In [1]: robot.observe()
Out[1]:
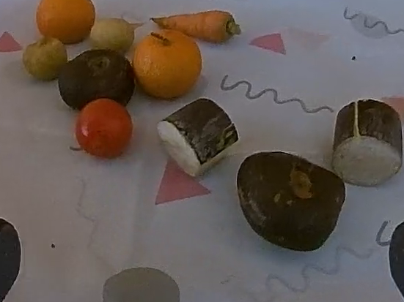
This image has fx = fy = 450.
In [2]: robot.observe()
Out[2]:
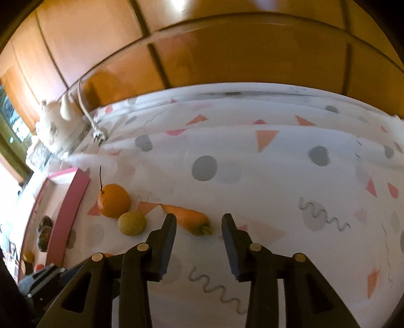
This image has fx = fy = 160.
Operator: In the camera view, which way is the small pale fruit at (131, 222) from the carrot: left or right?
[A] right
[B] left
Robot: B
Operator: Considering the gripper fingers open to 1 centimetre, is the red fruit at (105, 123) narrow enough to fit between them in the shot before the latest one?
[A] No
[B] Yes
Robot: A
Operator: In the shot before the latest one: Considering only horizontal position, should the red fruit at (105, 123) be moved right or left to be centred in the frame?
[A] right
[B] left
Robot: A
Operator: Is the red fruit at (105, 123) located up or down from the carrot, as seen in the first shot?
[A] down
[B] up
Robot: A
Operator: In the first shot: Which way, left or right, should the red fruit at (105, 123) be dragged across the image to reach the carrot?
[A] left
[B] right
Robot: B
